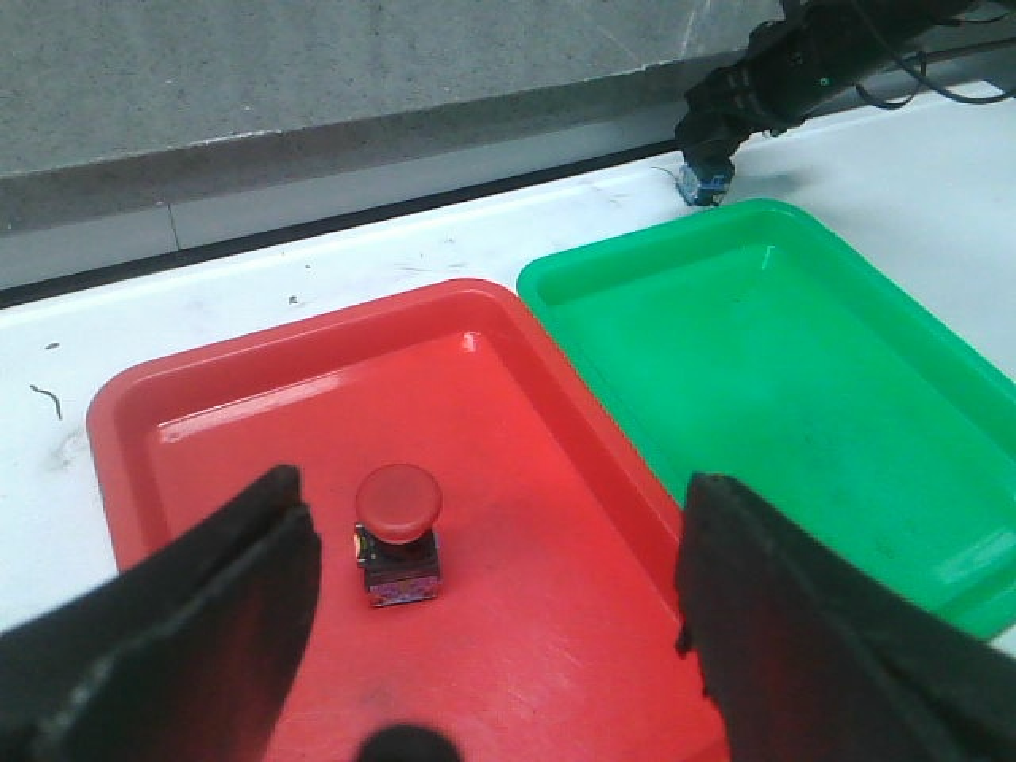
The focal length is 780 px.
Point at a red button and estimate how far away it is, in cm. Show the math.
Location: (400, 496)
Edges: (369, 531), (428, 473)
Span in the image = sqrt((428 - 369)**2 + (531 - 473)**2) = 83 px
Physical span ~ 3.6 cm
Depth = focal length * physical span / span in the image = 780 * 3.6 / 83 = 33.8 cm
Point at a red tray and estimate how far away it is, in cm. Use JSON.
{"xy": [542, 658], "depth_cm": 37.7}
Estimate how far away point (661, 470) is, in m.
0.430
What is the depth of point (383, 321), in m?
0.494
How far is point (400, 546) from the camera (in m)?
0.359
